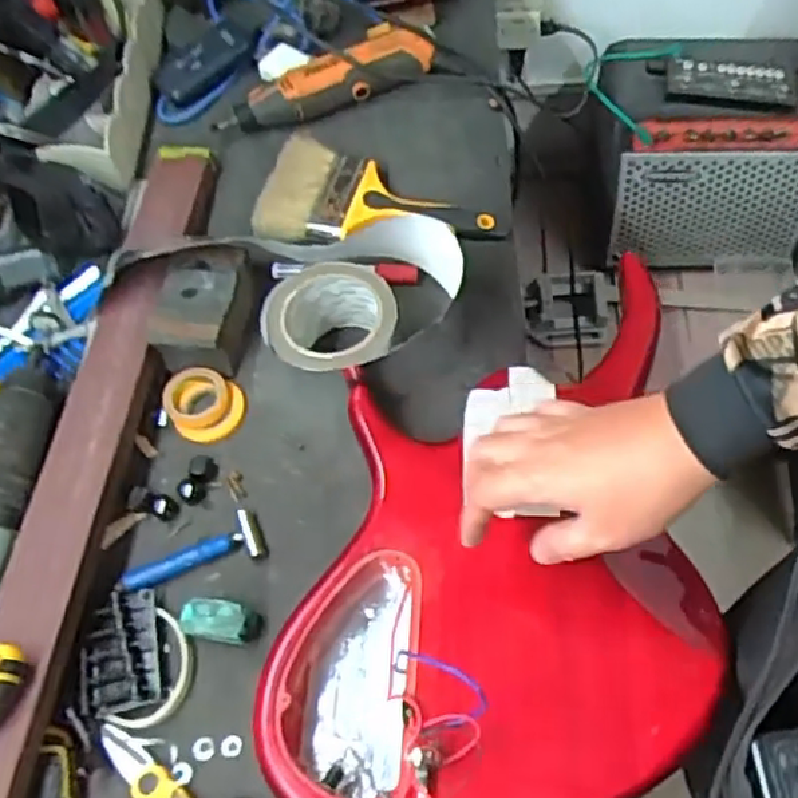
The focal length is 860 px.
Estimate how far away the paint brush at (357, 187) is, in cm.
83.0
